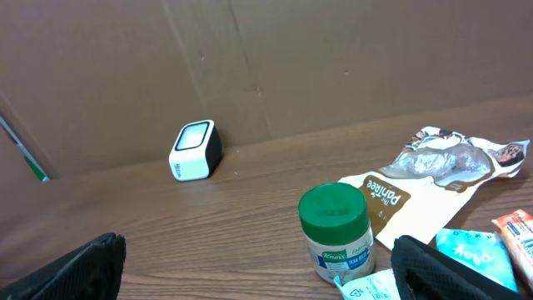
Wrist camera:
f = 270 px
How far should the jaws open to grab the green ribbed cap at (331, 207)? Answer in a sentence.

The breadth of the green ribbed cap at (331, 207) is about 5.9 centimetres.

